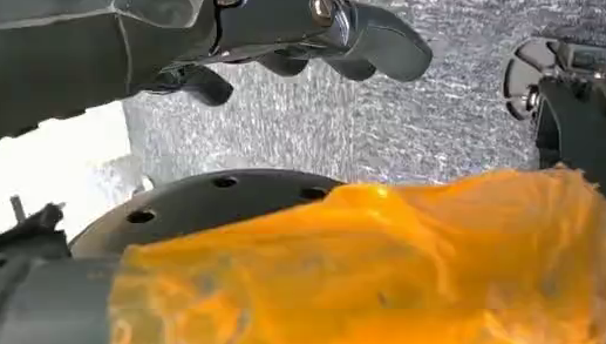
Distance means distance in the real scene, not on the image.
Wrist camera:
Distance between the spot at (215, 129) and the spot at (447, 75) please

24.0 inches

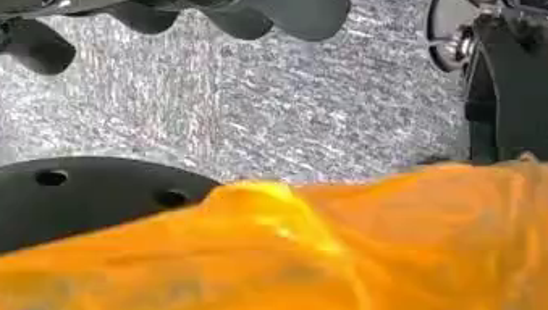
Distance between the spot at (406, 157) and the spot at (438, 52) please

4.9 inches

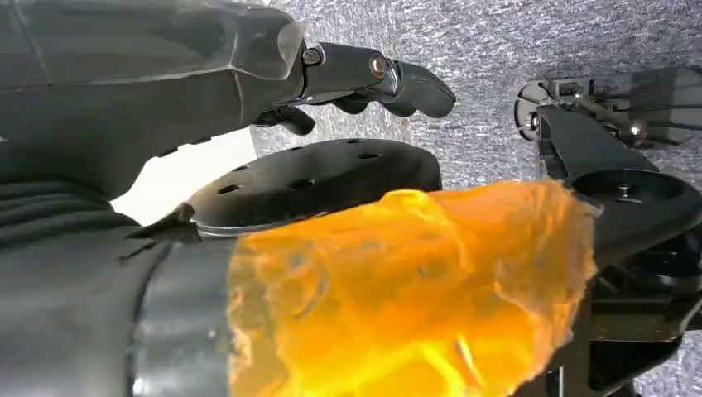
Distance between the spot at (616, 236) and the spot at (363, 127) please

31.8 inches

